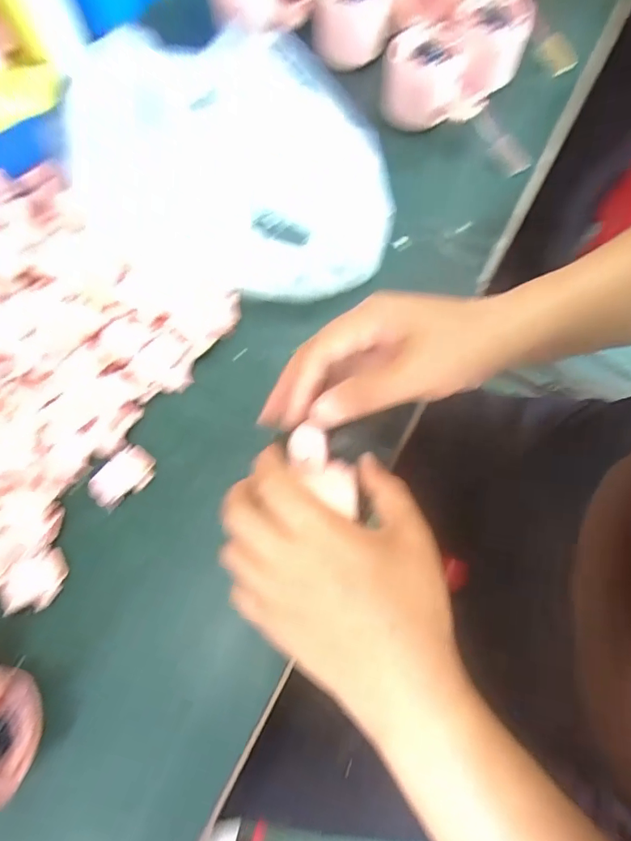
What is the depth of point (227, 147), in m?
0.319
